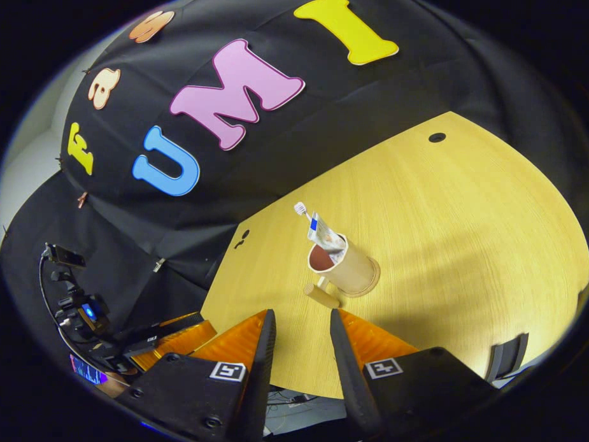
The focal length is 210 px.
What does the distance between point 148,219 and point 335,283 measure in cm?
103.6

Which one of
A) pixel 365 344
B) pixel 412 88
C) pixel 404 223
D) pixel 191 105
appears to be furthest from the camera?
pixel 191 105

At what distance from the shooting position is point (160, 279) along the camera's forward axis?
1.015 meters

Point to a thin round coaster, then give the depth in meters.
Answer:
(374, 283), 0.320 meters

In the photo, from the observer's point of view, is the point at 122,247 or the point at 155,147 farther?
the point at 122,247

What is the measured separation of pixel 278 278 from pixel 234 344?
0.452 m

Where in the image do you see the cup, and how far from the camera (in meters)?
[348, 272], 0.301 meters

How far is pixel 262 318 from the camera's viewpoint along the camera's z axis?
0.430ft

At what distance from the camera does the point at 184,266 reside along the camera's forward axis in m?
1.088

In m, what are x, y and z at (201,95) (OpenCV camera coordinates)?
(-0.284, -0.433, 0.469)

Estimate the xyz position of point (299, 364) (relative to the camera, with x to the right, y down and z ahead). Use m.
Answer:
(0.008, 0.302, 0.295)

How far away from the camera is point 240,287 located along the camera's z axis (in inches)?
25.76

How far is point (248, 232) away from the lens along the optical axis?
92.5 cm

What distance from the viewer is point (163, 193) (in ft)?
2.641

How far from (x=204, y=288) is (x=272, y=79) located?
1.330 m

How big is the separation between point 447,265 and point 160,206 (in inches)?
43.60

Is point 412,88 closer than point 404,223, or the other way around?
point 404,223

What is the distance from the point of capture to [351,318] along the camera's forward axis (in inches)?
4.89

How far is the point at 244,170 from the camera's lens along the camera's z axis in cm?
72.0
